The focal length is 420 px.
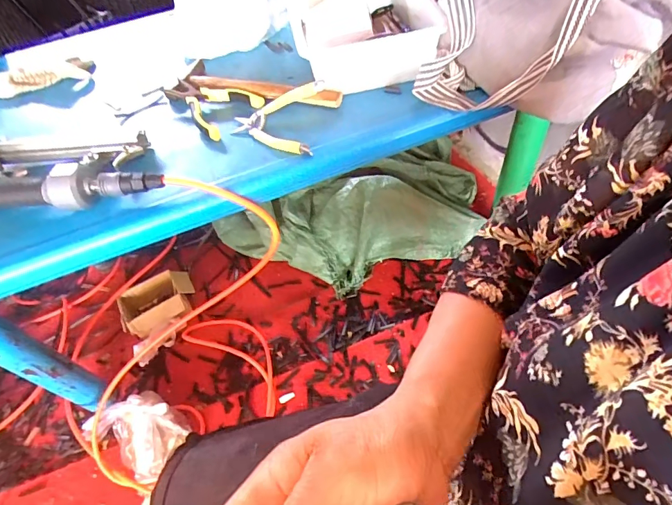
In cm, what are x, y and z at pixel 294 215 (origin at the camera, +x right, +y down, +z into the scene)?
(-10.4, -9.2, 103.9)

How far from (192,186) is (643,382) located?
18.71 inches

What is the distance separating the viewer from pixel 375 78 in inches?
23.73

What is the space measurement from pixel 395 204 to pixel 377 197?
1.77 inches

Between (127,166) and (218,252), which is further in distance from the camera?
(218,252)

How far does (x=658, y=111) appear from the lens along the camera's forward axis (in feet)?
0.624

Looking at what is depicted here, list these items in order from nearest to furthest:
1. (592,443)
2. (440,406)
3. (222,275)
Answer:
(592,443) → (440,406) → (222,275)

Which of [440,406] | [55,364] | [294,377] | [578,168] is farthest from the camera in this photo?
[294,377]

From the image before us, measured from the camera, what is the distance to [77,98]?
0.749m

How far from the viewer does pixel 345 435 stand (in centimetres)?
19.0

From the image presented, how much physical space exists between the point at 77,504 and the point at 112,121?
697 millimetres

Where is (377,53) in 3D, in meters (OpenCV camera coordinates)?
(0.056, -0.268, 0.566)

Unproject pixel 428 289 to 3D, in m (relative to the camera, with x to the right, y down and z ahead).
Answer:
(0.220, 0.088, 1.000)

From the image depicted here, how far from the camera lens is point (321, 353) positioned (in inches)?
36.16

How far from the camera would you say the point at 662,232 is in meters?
0.179

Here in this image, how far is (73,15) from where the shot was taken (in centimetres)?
172.5

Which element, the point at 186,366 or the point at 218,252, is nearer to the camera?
the point at 186,366

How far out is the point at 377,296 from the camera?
1004 millimetres

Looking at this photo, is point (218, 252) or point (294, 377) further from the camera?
point (218, 252)

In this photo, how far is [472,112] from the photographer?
1.853ft

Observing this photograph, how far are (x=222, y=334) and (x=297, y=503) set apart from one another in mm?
846

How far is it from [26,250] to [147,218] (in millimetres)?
146

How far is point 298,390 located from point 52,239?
0.536 meters
